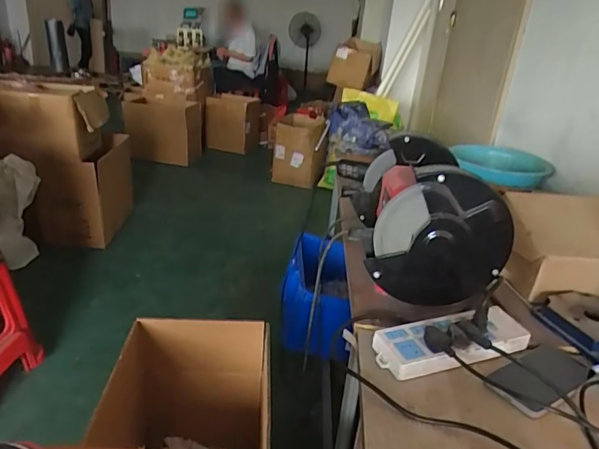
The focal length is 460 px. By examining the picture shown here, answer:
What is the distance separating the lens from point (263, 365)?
114.5 centimetres

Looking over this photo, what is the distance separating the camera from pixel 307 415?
1455 mm

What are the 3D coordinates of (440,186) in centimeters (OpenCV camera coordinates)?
(21.2, -5.8, 69.2)

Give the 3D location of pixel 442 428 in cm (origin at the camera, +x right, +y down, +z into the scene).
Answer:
(16.9, 24.2, 54.7)

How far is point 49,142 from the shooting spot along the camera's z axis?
1937 mm

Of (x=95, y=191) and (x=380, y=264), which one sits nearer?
(x=380, y=264)

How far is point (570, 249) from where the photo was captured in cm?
87.1

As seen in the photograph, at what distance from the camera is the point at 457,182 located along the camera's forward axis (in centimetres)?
68.7

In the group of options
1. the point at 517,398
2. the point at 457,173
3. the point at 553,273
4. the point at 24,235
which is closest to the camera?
the point at 517,398

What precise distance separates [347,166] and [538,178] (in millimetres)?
582

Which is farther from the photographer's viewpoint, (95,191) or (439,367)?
(95,191)

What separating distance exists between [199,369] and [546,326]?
0.781 m

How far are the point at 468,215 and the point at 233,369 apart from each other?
2.343 feet

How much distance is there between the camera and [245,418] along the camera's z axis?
1182mm

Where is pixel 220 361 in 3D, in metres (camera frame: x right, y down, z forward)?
(-0.198, 0.342, 1.130)

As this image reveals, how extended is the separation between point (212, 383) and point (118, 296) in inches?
36.20

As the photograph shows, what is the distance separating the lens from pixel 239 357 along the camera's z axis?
1127 mm

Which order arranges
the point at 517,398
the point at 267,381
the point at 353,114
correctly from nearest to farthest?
the point at 517,398
the point at 267,381
the point at 353,114

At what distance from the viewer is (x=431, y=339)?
2.127ft

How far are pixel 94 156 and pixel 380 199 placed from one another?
1603 mm

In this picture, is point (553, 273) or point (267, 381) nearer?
point (553, 273)

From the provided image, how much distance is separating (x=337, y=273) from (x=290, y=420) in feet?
2.014

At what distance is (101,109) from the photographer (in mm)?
2037
